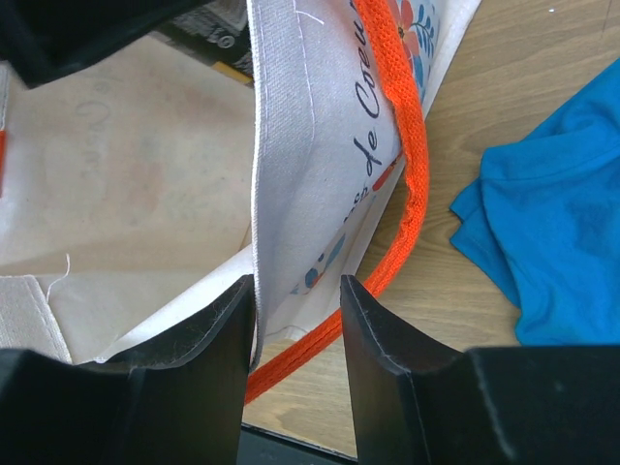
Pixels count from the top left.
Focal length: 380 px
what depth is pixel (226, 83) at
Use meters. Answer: 0.330 meters
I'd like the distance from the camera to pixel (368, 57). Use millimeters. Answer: 150 millimeters
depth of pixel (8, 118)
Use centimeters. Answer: 23.3 centimeters
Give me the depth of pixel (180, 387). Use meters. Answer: 0.066 meters
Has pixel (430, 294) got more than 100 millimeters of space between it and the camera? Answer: yes
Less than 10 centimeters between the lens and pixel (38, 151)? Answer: no
